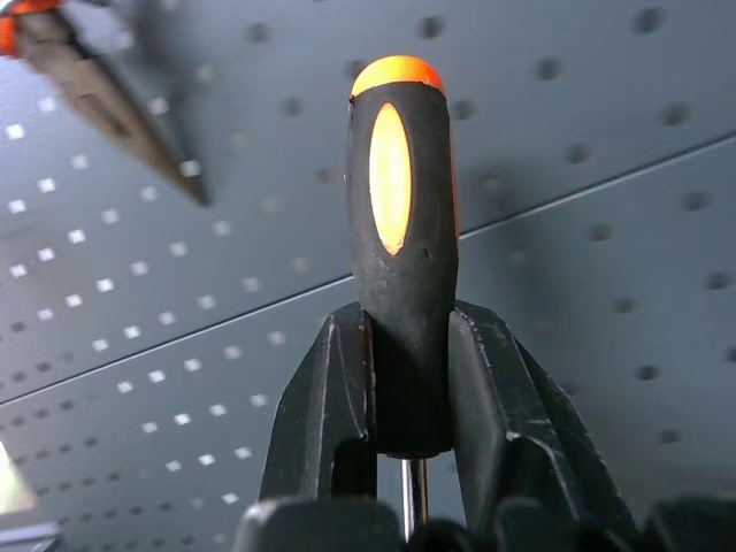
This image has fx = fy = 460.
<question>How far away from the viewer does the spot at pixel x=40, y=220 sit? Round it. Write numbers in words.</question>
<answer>Nineteen centimetres</answer>
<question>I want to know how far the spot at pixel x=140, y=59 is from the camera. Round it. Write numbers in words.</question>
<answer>Sixteen centimetres</answer>
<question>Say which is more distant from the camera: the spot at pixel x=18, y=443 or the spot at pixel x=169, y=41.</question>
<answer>The spot at pixel x=18, y=443</answer>
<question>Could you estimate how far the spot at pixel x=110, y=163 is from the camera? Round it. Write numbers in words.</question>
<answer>Seventeen centimetres</answer>
